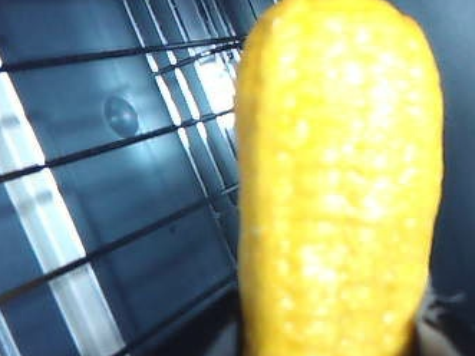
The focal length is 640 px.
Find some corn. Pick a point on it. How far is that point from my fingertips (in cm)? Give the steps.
Where the fingertips would meet: at (329, 306), depth: about 13.4 cm
Corn: at (339, 104), depth: about 10.3 cm
Forward = object depth - fingertip depth = 10.3 - 13.4 = -3.1 cm
Right of the fingertips: about 0.2 cm
Down from the fingertips: about -3.8 cm
Distance = sqrt(forward^2 + right^2 + down^2) = sqrt((-3.1)^2 + 0.2^2 + (-3.8)^2) = 4.9 cm
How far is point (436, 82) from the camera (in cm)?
11.4
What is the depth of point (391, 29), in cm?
10.7
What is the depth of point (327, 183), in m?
0.104
